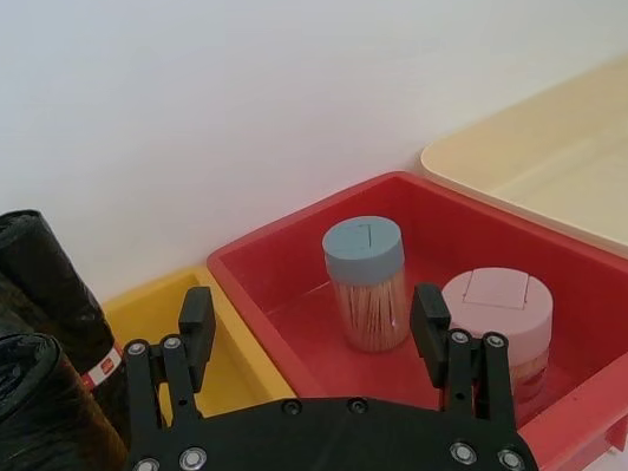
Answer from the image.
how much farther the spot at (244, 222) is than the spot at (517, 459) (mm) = 261
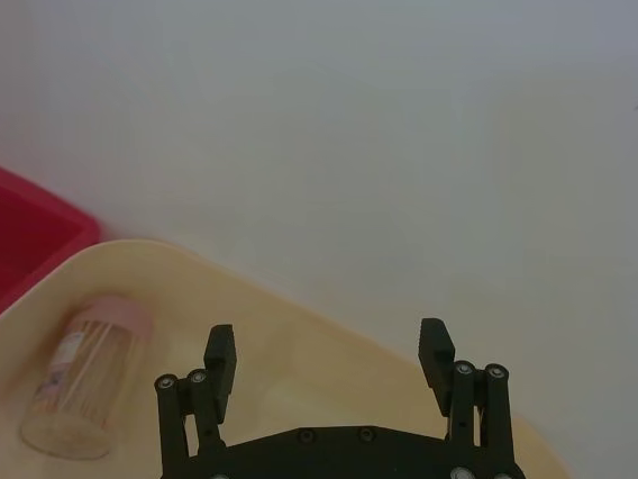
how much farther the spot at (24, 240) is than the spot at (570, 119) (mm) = 71
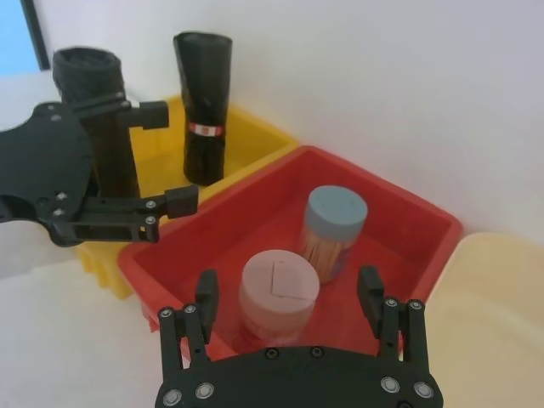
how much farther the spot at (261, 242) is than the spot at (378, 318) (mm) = 186
